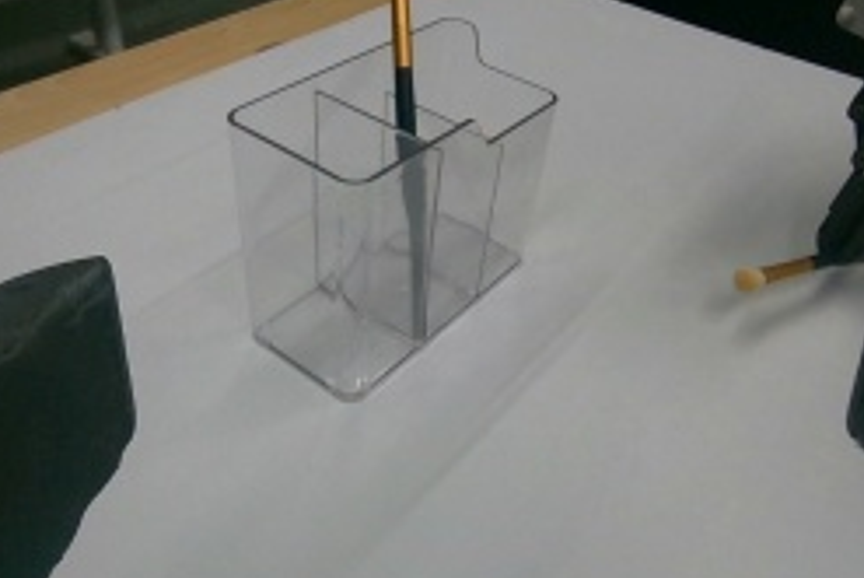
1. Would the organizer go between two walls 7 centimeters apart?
No.
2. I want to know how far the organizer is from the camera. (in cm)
24.5 centimeters.
